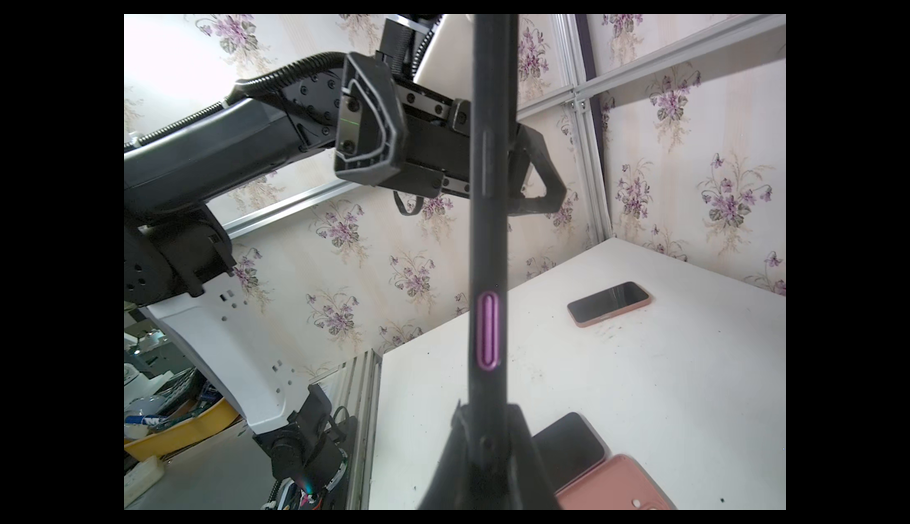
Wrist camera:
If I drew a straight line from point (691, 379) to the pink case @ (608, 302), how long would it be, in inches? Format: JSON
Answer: {"result_in": 7.7}
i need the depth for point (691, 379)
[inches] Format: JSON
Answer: {"result_in": 13.9}
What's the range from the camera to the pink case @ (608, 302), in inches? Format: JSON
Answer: {"result_in": 20.9}
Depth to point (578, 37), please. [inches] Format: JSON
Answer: {"result_in": 24.7}
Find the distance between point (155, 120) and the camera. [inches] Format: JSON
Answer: {"result_in": 22.6}
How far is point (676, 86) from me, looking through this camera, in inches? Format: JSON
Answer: {"result_in": 19.6}
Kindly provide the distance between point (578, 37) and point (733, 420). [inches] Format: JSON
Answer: {"result_in": 29.6}
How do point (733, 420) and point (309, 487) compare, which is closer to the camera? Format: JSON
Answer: {"result": "point (733, 420)"}
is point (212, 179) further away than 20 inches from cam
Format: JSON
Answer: {"result": false}
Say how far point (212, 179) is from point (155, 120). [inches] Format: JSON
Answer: {"result_in": 18.2}
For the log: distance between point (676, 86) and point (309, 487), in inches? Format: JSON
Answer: {"result_in": 35.6}
